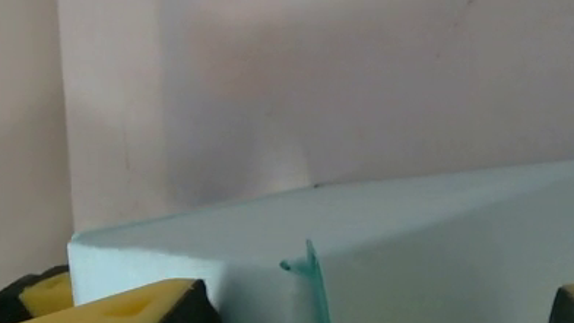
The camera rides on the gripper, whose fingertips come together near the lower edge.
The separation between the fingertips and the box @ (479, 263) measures 20 millimeters.
